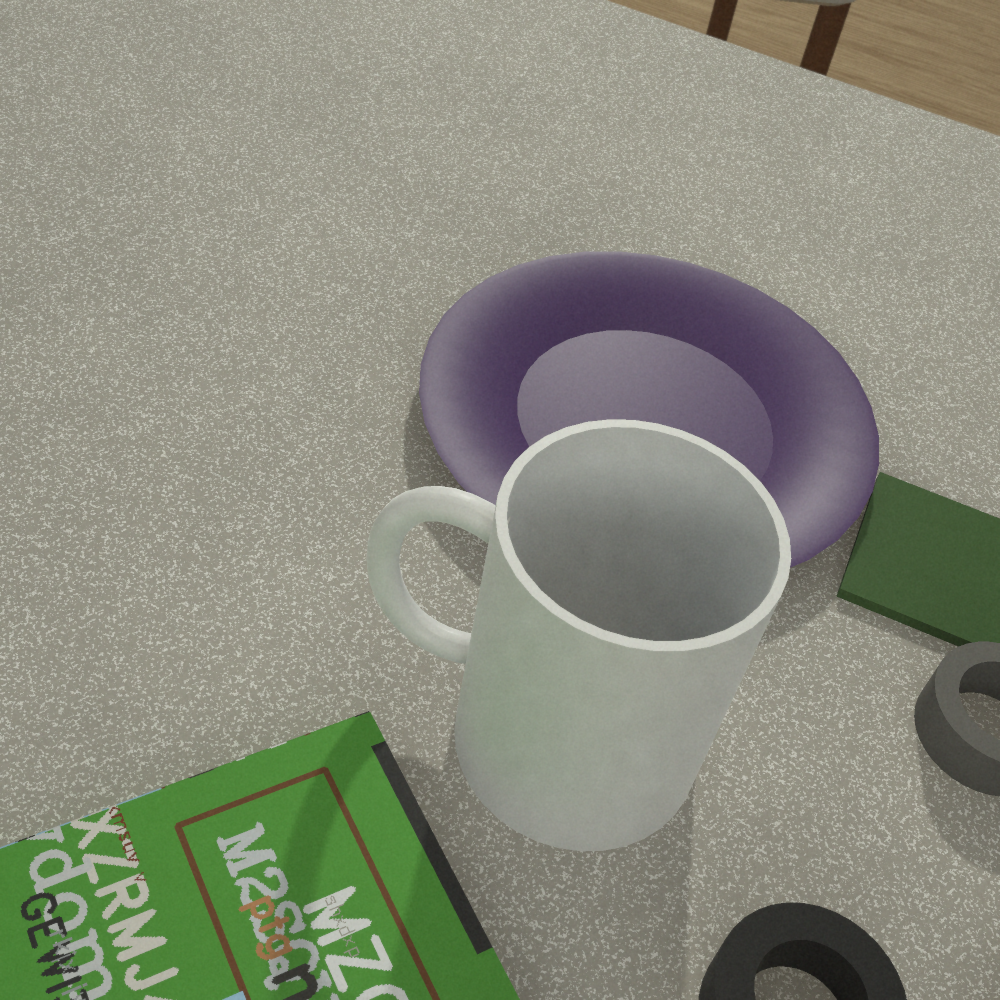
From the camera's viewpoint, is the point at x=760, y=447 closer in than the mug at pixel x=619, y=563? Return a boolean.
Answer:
false
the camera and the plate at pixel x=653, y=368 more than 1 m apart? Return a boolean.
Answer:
false
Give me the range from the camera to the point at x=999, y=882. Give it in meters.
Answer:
0.419
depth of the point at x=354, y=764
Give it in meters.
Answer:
0.404
